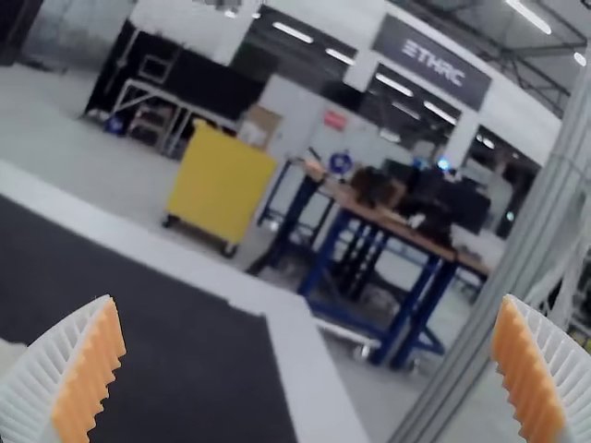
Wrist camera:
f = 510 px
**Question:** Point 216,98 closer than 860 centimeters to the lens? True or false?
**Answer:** True

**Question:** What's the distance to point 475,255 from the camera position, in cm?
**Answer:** About 315.2 centimeters

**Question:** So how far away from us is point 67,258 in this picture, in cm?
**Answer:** About 76.2 centimeters

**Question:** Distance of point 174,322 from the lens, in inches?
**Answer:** About 29.8 inches

